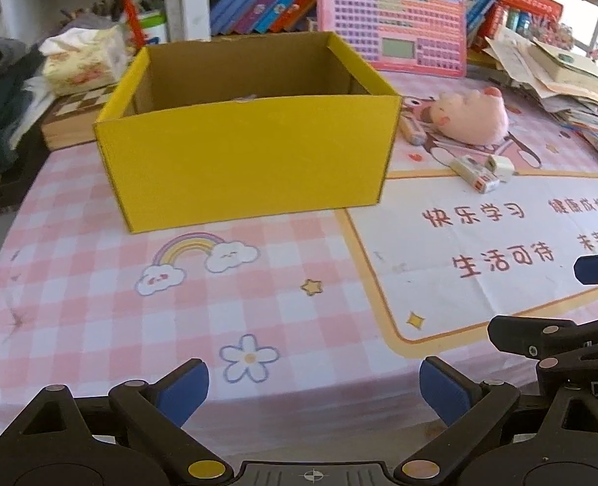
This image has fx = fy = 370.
Give the depth of the tissue pack at (80, 59) relative to the camera.
A) 16.1 in B) 32.8 in
A)
I need to know which is nearer the camera, the chequered board box at (70, 118) or the pink checked tablecloth at (84, 289).
A) the chequered board box B) the pink checked tablecloth
B)
Checking: how far is the yellow cardboard box at (246, 152) from my camera right now?
A) 6.7 in B) 11.2 in
B)
The pink plush toy at (471, 120) — depth?
A) 35.5 in B) 24.4 in C) 16.7 in D) 51.8 in
C)
What is the depth value of the small white eraser box at (476, 174)?
A) 9.0 in B) 15.2 in
B)
Estimate the camera's range to the spot at (586, 207).
A) 15.6 in B) 23.9 in
A)
What's the distance to the spot at (236, 308) from the camera position?
A) 36.0 in B) 5.8 in C) 10.6 in D) 19.6 in
C)
